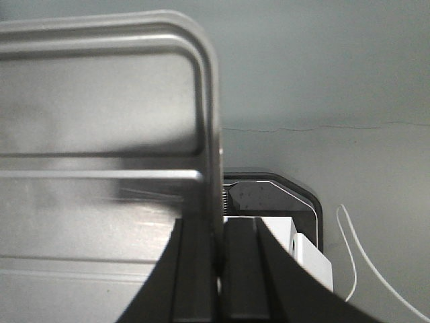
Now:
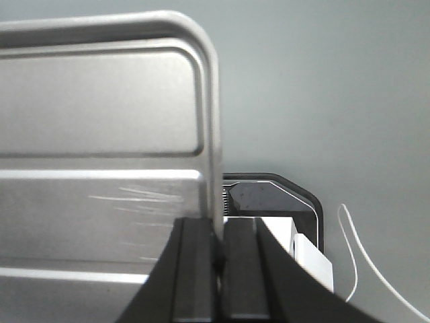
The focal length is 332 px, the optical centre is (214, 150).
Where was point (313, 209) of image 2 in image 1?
[313, 209]
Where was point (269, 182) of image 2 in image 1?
[269, 181]
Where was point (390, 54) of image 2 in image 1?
[390, 53]
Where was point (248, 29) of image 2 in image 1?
[248, 28]
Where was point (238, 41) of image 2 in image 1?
[238, 41]
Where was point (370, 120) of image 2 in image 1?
[370, 120]
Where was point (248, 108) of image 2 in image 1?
[248, 108]
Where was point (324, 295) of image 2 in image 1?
on the gripper
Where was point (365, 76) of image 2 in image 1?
[365, 76]
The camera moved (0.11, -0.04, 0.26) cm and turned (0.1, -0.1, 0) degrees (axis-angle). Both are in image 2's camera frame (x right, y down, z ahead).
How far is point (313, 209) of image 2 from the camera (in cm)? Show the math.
Same point in image 1: (313, 209)
Lens distortion: small
Corrected for the turn = (313, 209) rotated by (-0.1, 0.1, 0) degrees = (314, 210)
Shift in x = 314 - 313 = 1 px, too small to triangulate
Estimated depth: about 92.2 cm
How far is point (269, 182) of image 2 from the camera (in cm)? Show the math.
Same point in image 1: (269, 181)
Lens distortion: small
Corrected for the turn = (269, 181) rotated by (-0.1, 0.1, 0) degrees = (270, 182)
Shift in x = 270 - 269 = 1 px, too small to triangulate
Estimated depth: about 93.6 cm
